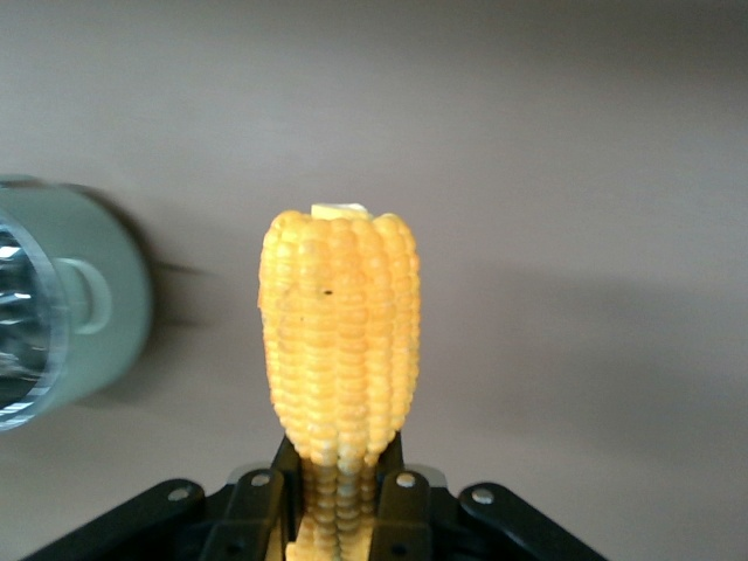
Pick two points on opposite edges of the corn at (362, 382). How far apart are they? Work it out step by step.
Actual size ≈ 4.1 cm
Edges: (269, 382), (415, 382)
Size in pixels = 415 − 269 = 146 px
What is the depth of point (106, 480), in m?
0.592
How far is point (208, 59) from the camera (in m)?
0.468
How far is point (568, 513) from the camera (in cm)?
48.6
